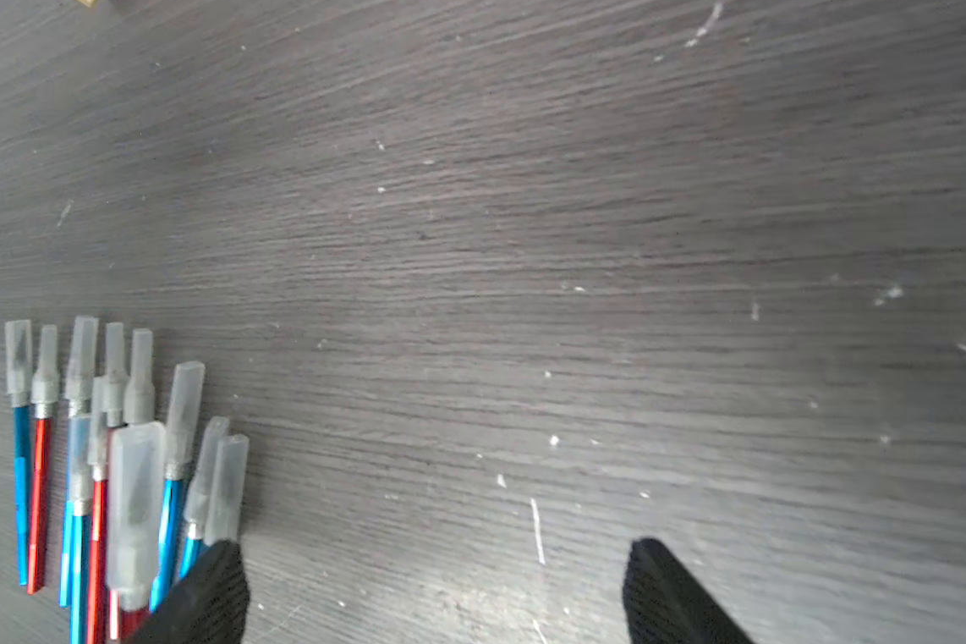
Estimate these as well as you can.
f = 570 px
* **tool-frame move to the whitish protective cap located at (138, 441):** 13.7 cm to the left, 9.6 cm down, 12.3 cm forward
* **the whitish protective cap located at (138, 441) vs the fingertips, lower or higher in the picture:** higher
